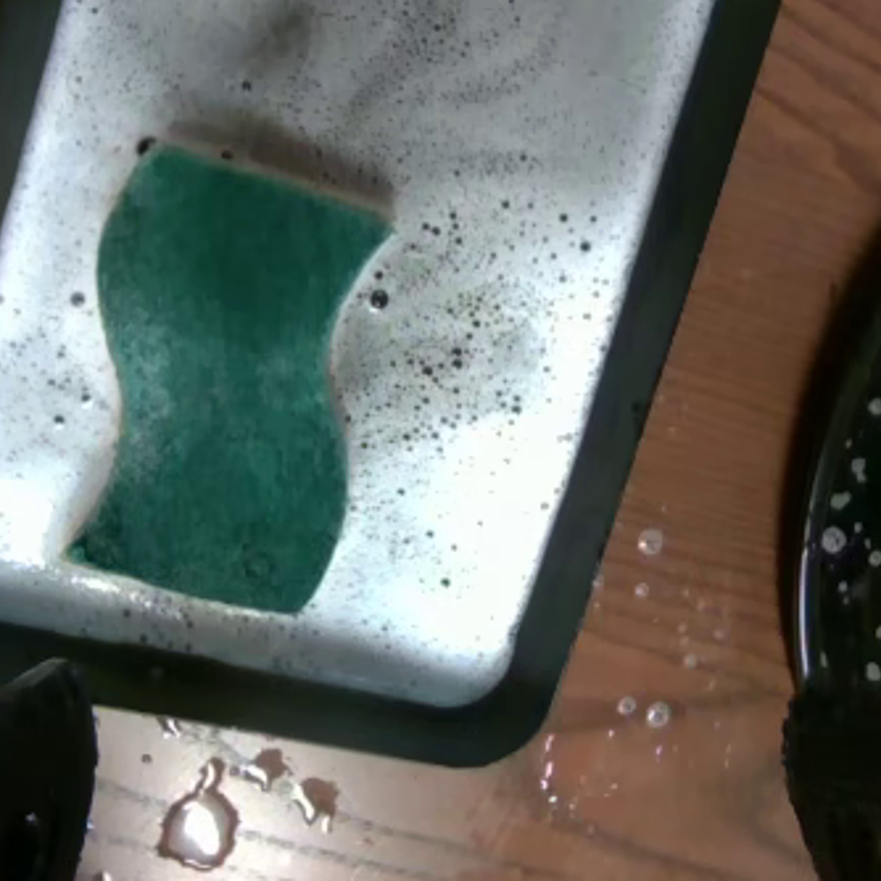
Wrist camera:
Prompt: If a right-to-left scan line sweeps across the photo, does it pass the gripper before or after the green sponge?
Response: Before.

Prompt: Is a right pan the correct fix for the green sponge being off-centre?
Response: No.

